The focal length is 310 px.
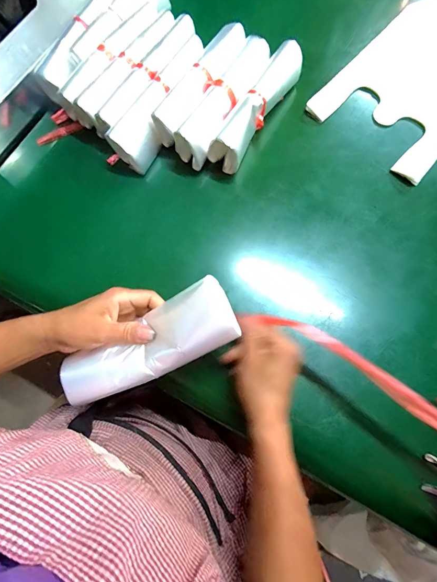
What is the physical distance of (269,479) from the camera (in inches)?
11.53

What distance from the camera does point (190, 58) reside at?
438 mm

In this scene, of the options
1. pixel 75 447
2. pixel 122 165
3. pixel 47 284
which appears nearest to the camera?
pixel 75 447

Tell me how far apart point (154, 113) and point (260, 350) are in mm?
339

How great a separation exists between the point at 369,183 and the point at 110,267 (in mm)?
420

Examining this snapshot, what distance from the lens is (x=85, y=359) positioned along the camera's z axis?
33.7 centimetres

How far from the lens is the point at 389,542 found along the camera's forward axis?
0.543 meters

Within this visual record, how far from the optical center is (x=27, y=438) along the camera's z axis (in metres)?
0.278

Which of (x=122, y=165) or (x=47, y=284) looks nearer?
(x=122, y=165)

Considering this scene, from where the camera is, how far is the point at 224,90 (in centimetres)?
43.0

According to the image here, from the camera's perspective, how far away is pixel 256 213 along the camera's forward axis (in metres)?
0.443

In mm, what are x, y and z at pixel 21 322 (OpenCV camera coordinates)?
(-200, 32, 316)

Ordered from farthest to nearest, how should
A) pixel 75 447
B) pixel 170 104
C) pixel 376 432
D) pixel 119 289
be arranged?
pixel 170 104
pixel 376 432
pixel 119 289
pixel 75 447

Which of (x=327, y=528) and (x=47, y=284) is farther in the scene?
(x=327, y=528)

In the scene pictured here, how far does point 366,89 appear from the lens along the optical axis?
1.586 ft

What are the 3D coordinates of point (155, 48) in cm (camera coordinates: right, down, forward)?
(-9.1, -34.8, 44.5)

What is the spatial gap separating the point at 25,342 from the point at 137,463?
18.4cm

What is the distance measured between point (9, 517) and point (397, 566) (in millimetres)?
634

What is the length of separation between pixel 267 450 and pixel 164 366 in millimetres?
129

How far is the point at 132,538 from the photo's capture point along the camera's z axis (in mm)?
214

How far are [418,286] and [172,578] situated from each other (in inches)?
15.77

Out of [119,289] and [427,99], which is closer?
[119,289]

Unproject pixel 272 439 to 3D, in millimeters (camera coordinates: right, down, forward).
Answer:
(52, 143, 297)
